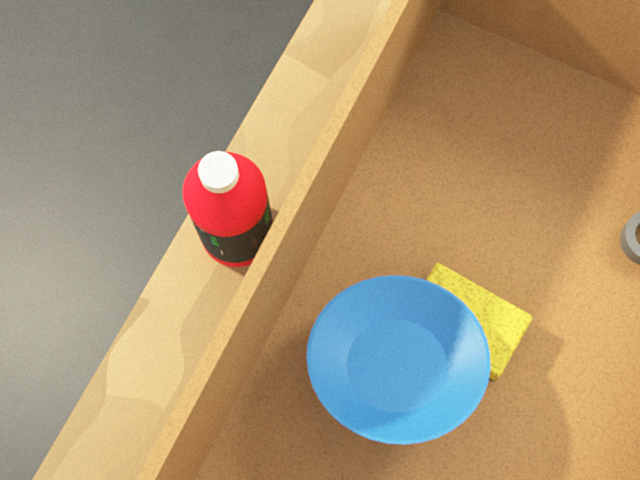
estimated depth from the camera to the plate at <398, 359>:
86.3 cm
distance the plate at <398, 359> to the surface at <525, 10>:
34.5 cm
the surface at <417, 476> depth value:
87.7 cm
